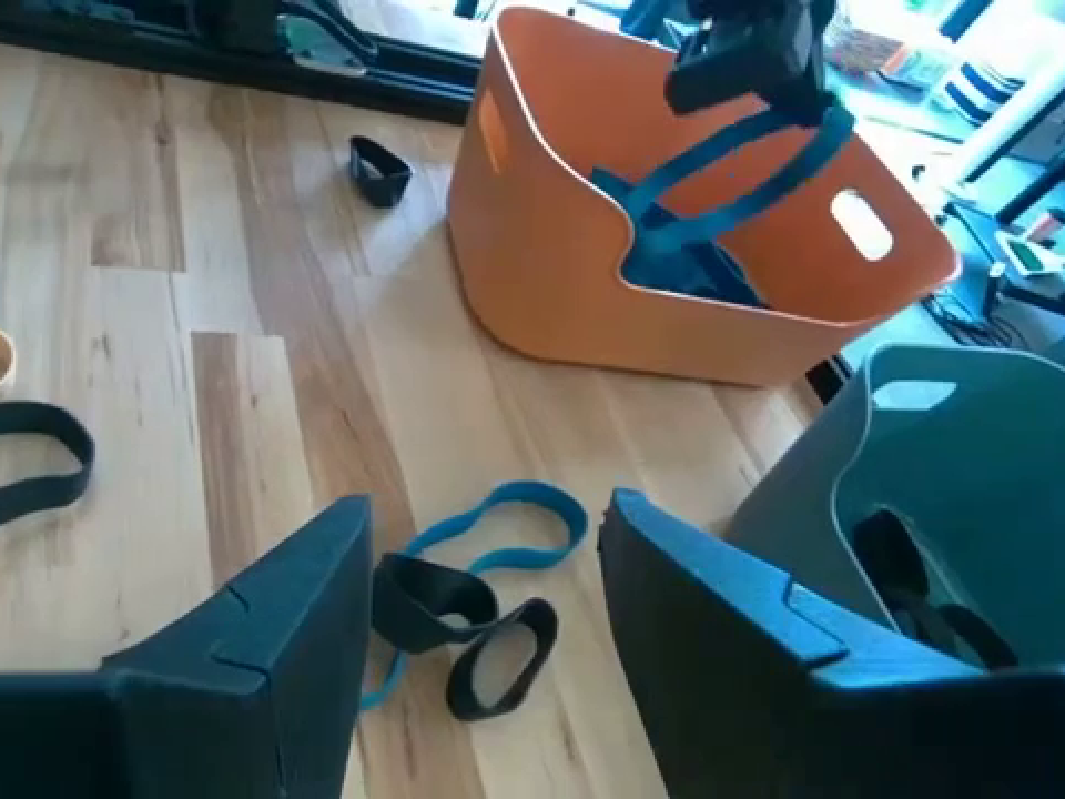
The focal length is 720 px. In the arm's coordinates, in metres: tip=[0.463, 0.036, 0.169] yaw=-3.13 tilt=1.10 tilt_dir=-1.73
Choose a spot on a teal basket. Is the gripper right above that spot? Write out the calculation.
Teal basket: at (964, 436)
Spot straight below the gripper: (290, 790)
Gap right in the picture ≈ 0.330 m
Gap up in the picture ≈ 0.182 m
Picture right, in the arm's axes = (cos(yaw), sin(yaw)) = (cos(-3.13), sin(-3.13)) = (-1.000, -0.012)
Picture up, in the arm's axes = (-sin(yaw), cos(yaw)) = (0.012, -1.000)
Move = gap right × picture right + gap up × picture up = 0.330 × (-1.000, -0.012) + 0.182 × (0.012, -1.000) = (-0.328, -0.186) m
Goal = tip + move = (0.463, 0.036) + (-0.328, -0.186) = (0.135, -0.150) m
Length of the move = √((-0.328)² + (-0.186)²) = 0.377 m
Lined up (within 0.02 m)? 0.377 ≥ 0.02, so no
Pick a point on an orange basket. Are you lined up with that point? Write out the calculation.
Orange basket: at (571, 114)
Spot straight below the gripper: (290, 790)
Gap right in the picture ≈ 0.120 m
Gap up in the picture ≈ 0.391 m
Picture right, in the arm's axes = (cos(yaw), sin(yaw)) = (cos(-3.13), sin(-3.13)) = (-1.000, -0.012)
Picture up, in the arm's axes = (-sin(yaw), cos(yaw)) = (0.012, -1.000)
Move = gap right × picture right + gap up × picture up = 0.120 × (-1.000, -0.012) + 0.391 × (0.012, -1.000) = (-0.115, -0.392) m
Goal = tip + move = (0.463, 0.036) + (-0.115, -0.392) = (0.348, -0.356) m
Length of the move = √((-0.115)² + (-0.392)²) = 0.409 m
Lined up (within 0.02 m)? 0.409 ≥ 0.02, so no
